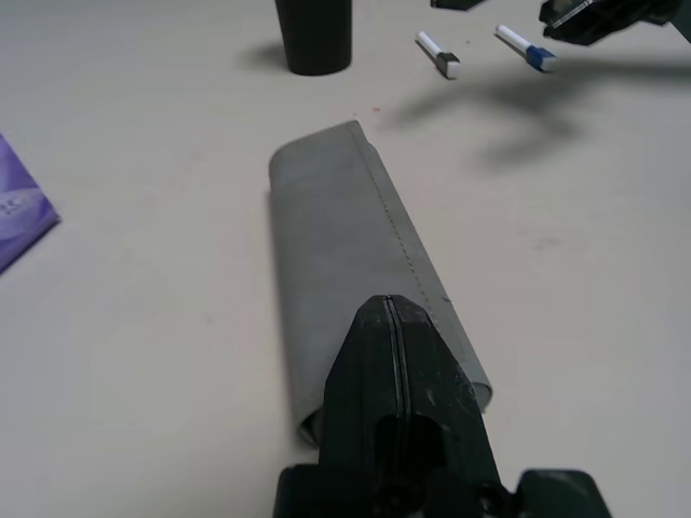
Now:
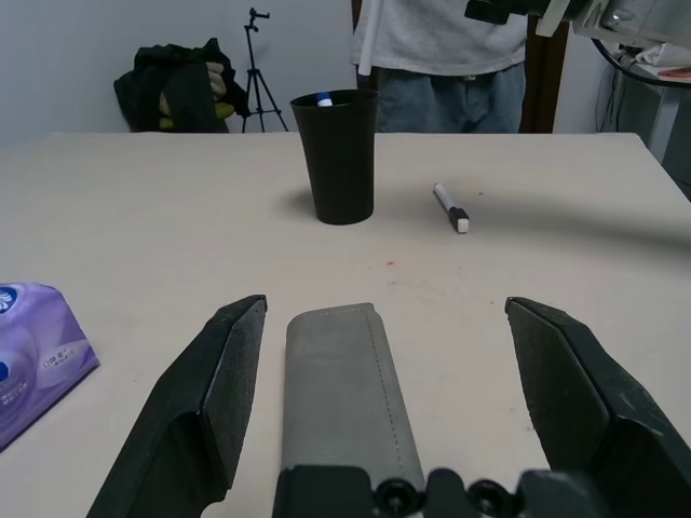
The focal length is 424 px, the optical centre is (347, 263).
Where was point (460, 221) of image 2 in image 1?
[450, 64]
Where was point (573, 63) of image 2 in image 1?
out of view
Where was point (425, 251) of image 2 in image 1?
[413, 97]
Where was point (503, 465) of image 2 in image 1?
[511, 281]
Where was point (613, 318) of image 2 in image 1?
[614, 150]
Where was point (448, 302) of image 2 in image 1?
[442, 142]
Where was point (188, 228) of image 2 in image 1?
[141, 85]
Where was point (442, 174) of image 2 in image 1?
[424, 24]
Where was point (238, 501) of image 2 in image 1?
[237, 330]
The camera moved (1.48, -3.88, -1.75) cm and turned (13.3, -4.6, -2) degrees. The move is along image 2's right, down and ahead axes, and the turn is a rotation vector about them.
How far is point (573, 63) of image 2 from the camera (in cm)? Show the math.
Same point in image 1: out of view, so can't triangulate
Depth ≈ 174.5 cm
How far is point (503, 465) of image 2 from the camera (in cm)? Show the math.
Same point in image 1: (511, 281)
Lens distortion: small
Without the rotation = (511, 281) rotated by (-13.3, 4.6, 2) degrees = (557, 392)
Parallax in y = 392 - 465 = -73 px
Pixels from centre = 392 - 263 = 129 px
Depth = (focal length · move down - pixels from centre · move ahead) / parallax = (424 · (-3.88) - 129 · (-1.75)) / (-73) = (-1645.12 - (-225.75)) / (-73) = -1419.37 / (-73) = 19.4 cm
